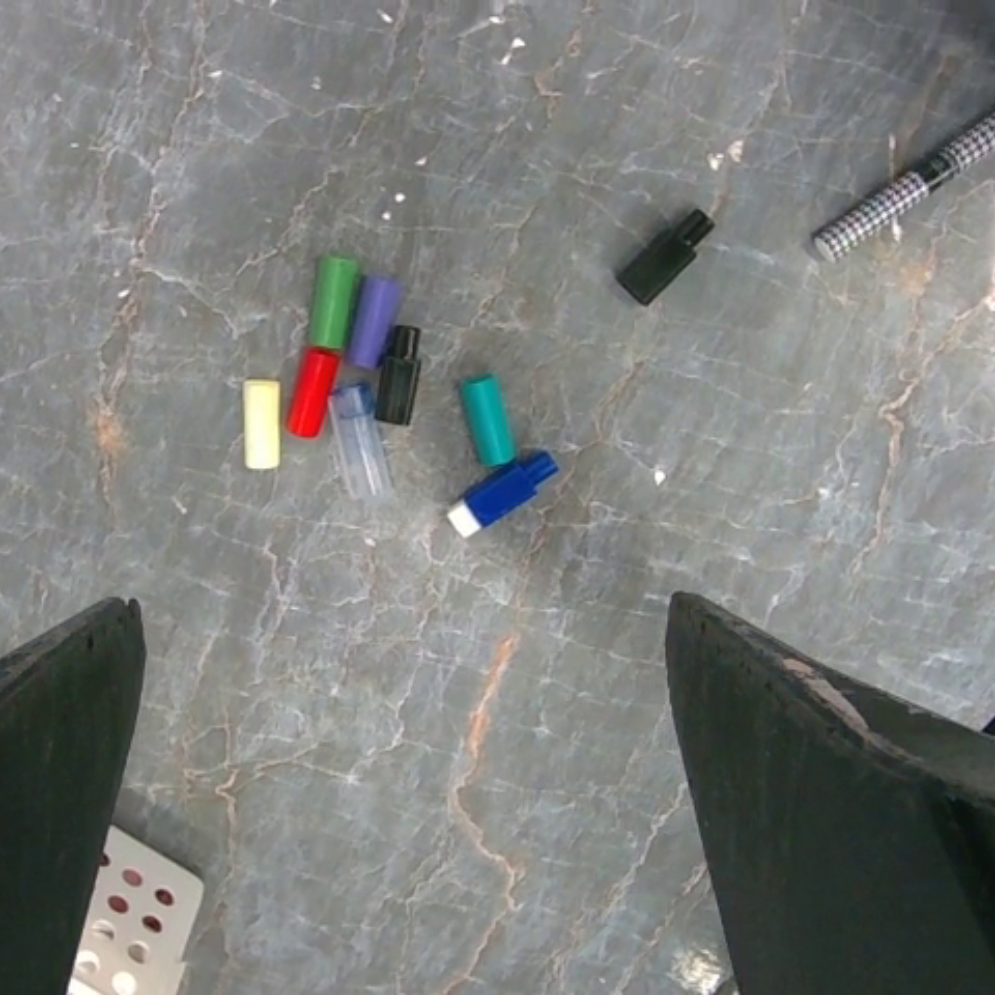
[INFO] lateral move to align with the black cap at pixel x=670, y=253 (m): 0.087 to the right
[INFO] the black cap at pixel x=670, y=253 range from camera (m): 0.291
